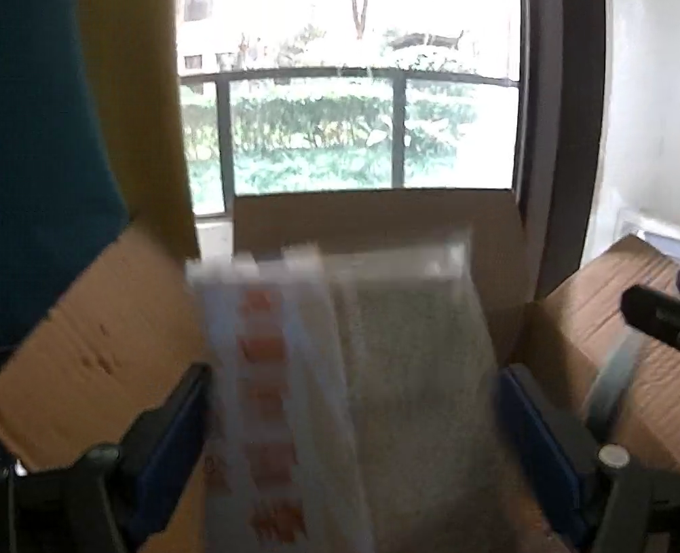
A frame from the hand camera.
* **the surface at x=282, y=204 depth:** 35 centimetres
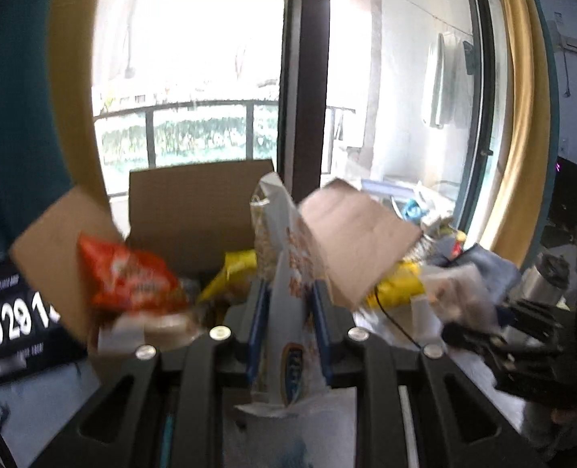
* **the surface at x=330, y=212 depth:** 36 centimetres
